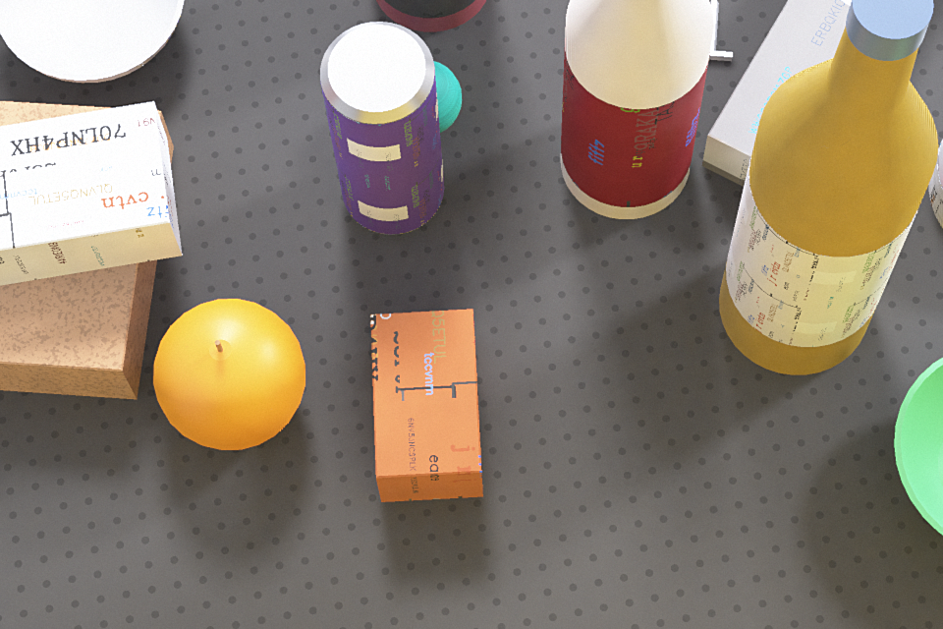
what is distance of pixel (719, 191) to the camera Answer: 1077 mm
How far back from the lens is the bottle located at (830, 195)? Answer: 858 mm
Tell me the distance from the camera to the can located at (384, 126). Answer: 954 mm
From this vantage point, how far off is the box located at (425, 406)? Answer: 994 mm
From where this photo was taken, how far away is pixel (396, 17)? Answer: 1112 mm
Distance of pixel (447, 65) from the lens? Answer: 1108 mm
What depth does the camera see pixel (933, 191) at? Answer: 1058 mm
